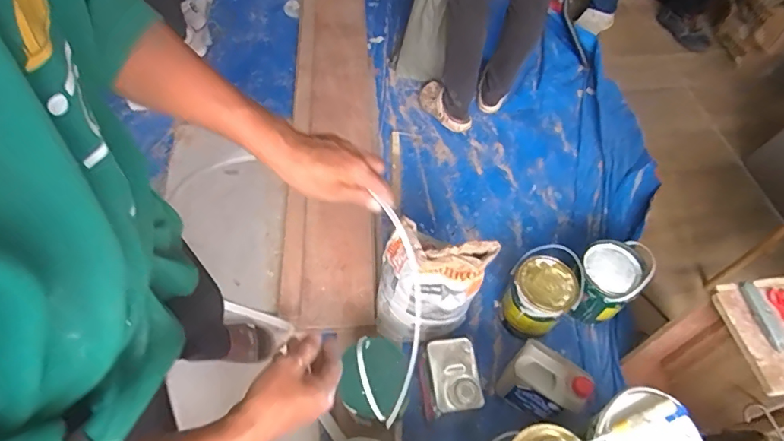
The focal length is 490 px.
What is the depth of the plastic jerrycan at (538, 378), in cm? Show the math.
Edge pixels: (509, 362), (583, 408)
Real size: about 23.4 cm
Size in pixels = sqrt((583 - 509)^2 + (408 - 362)^2) = 87 px
Distance = focal length * real size / size in pixels = 490 * 23.4 / 87 = 131.8 cm
